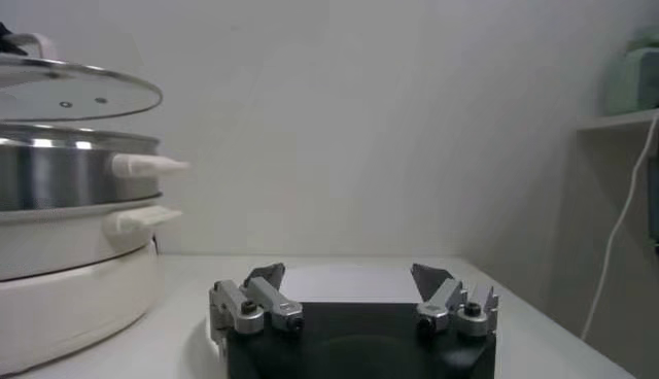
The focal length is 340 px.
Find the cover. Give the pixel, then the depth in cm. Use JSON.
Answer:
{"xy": [72, 96], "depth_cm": 36.2}

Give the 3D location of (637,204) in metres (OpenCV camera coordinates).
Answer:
(0.651, 0.029, 0.715)

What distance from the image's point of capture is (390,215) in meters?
0.72

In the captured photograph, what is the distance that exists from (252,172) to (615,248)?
0.81 metres

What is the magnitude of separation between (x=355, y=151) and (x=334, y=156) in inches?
1.79

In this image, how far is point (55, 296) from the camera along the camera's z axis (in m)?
0.31

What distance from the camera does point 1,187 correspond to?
0.28 metres

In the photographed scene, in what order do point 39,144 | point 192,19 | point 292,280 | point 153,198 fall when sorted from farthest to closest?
point 192,19, point 292,280, point 153,198, point 39,144

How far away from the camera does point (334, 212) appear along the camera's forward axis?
0.71m

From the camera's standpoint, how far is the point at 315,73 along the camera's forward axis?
26.66 inches

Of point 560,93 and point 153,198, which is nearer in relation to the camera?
point 153,198

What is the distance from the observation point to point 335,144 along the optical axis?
69.4 centimetres

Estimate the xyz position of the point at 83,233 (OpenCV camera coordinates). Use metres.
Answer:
(-0.244, 0.041, 0.326)

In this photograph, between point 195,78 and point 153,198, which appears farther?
point 195,78

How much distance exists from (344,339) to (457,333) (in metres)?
0.05

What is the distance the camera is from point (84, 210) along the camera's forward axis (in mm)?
321

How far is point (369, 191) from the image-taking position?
710 millimetres

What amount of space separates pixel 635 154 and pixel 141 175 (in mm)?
940
